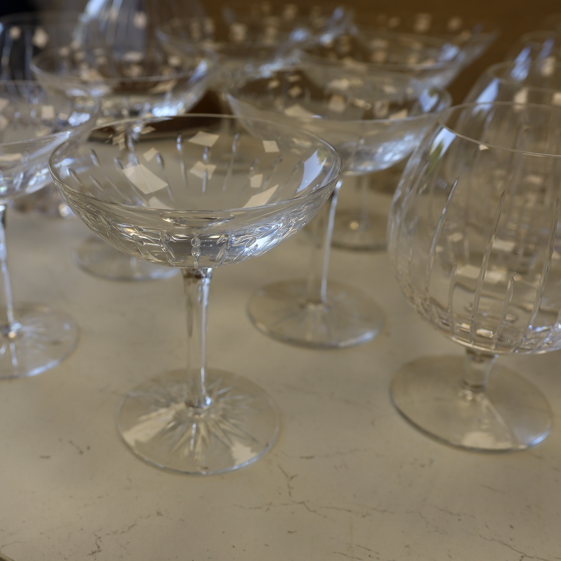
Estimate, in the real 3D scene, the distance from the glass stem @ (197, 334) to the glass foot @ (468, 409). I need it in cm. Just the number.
11.5
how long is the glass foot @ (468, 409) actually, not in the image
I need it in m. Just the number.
0.066
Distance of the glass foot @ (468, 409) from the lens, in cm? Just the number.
40.9
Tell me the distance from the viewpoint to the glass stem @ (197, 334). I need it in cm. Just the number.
39.8
